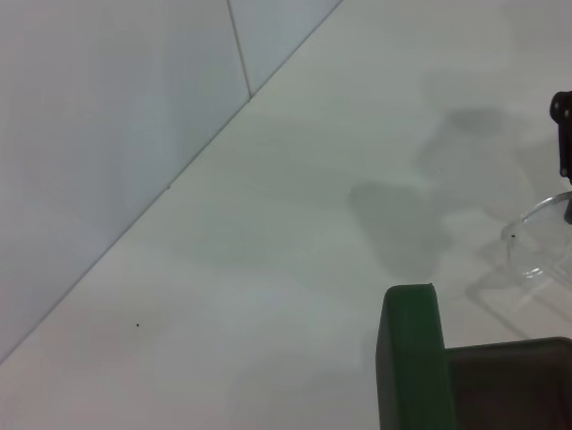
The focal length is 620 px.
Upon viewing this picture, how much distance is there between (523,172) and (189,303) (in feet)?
0.867

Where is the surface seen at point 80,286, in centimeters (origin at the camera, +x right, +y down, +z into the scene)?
(-15.2, 5.3, 45.8)

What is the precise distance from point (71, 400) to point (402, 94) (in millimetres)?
378

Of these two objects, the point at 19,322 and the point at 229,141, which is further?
the point at 229,141

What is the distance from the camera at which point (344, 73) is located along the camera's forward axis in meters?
0.620

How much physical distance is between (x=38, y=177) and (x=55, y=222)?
37mm

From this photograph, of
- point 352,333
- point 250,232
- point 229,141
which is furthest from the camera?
point 229,141

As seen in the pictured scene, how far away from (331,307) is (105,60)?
23.1cm

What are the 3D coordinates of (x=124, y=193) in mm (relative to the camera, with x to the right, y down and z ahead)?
(-125, -17, 481)

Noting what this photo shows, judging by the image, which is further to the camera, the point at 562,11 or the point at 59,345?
the point at 562,11

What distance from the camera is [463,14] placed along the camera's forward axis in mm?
664

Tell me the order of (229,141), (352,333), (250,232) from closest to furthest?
(352,333), (250,232), (229,141)

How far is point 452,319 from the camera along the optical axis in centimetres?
38.3

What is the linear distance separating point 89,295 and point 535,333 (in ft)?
0.984

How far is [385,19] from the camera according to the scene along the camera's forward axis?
686 millimetres

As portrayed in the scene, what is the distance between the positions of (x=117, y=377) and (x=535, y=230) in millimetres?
291

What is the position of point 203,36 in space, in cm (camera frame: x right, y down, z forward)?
(-7.0, -15.1, 52.6)

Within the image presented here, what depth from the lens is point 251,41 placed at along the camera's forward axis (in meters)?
0.590

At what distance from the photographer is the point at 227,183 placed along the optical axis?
20.46 inches

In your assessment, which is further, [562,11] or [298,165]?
[562,11]

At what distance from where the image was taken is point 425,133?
1.719 ft

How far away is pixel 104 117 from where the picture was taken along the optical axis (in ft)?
1.459

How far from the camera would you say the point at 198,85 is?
532 millimetres
